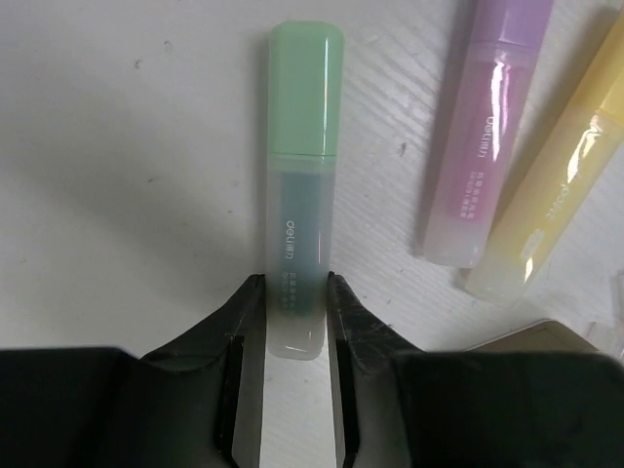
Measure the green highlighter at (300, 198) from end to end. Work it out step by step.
True size ~ 11.6 cm
Endpoints: (295, 358), (307, 22)
Size in pixels = sqrt((307 - 295)**2 + (358 - 22)**2) = 336 px
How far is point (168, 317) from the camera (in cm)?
15.1
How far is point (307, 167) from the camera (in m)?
0.127
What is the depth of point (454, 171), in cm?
13.8
